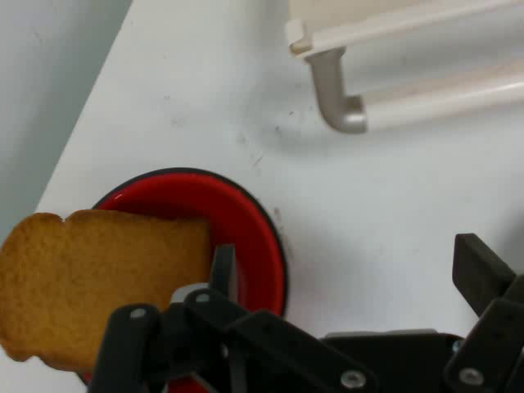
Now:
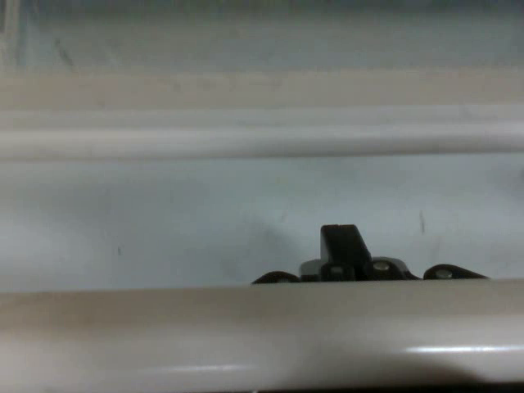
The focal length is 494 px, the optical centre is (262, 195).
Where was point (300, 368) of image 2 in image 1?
out of view
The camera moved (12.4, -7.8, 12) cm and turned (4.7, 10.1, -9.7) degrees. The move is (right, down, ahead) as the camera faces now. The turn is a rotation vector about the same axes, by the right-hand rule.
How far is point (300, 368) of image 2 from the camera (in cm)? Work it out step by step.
Same point in image 1: out of view, so can't triangulate
Depth ≈ 10.6 cm
